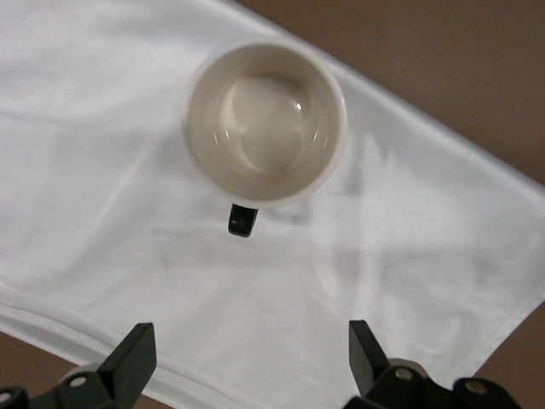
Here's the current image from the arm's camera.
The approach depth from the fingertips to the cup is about 5 inches.
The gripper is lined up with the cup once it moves 0 inches to the right and 5 inches up.
